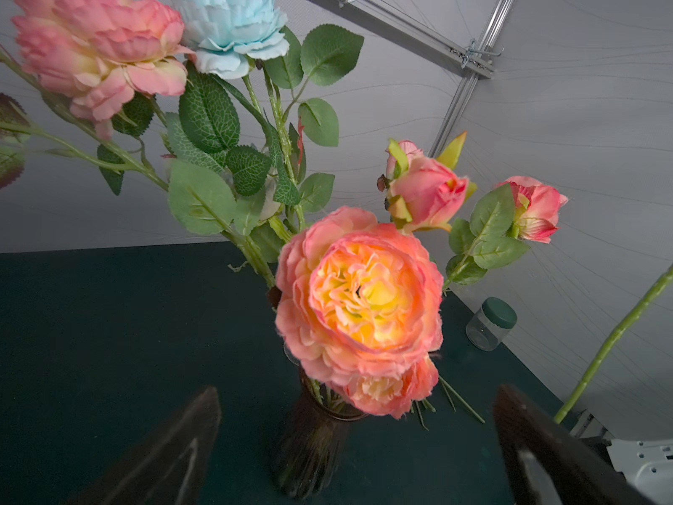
Need the farther of point (225, 211) and point (133, 21) from the camera.
Point (225, 211)

how far is point (659, 316) from point (240, 225) in real life
0.81 meters

how far point (185, 459) from point (225, 211)
0.14 meters

How far would I have to move to get from point (220, 351) to point (62, 67) in a straight line?
0.47 meters

For this image, determine the depth of point (220, 351).
0.52 meters

the depth at point (659, 316)?
0.53 meters

distance camera point (240, 225)
0.20 meters

